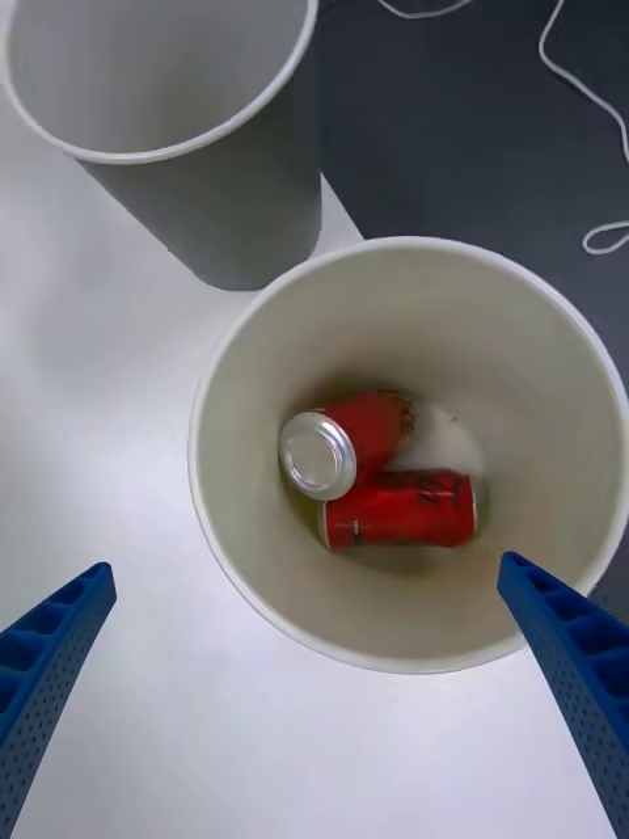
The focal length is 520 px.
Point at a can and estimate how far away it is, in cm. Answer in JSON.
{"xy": [328, 452], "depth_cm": 35.7}
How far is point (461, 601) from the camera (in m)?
0.30
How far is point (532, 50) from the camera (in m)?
1.20
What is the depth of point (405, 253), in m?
0.27
